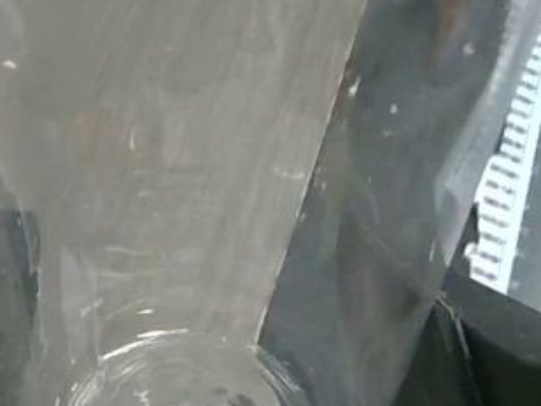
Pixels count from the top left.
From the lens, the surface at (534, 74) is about 459 mm away.
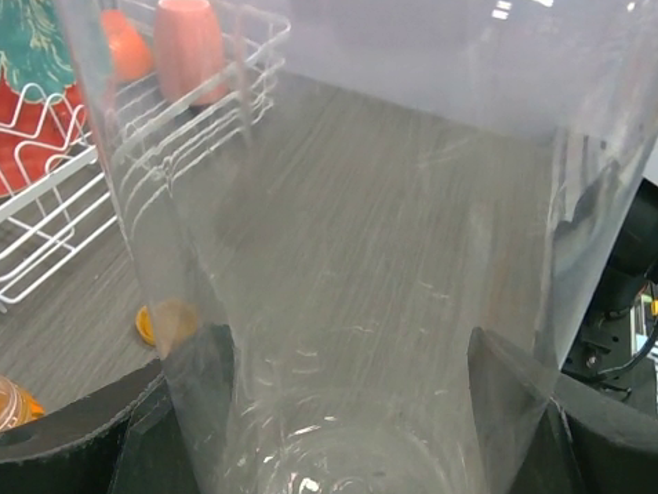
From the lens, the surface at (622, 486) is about 60 mm away.
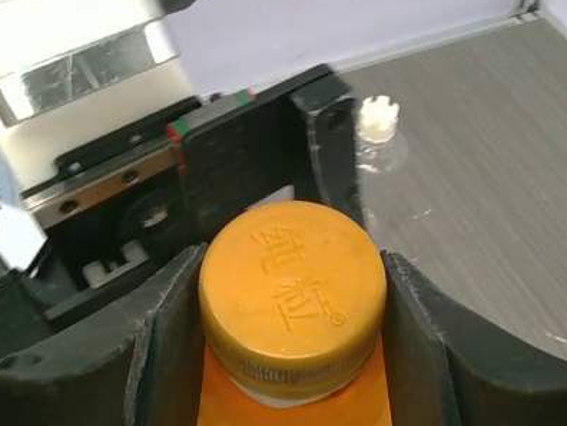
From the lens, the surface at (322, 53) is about 822 mm away.
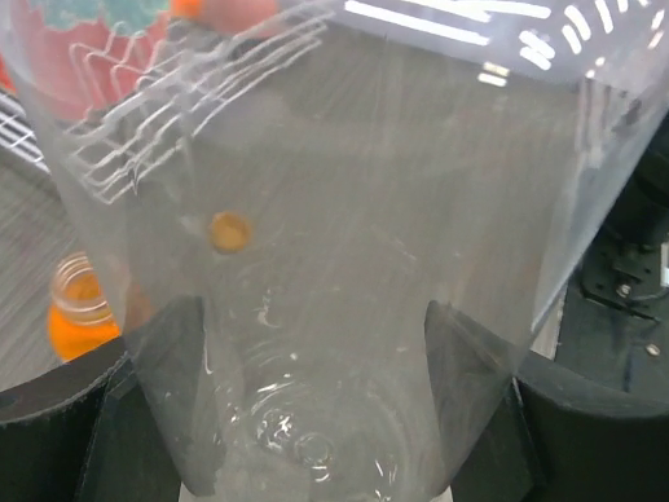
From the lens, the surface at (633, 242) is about 481 mm away.
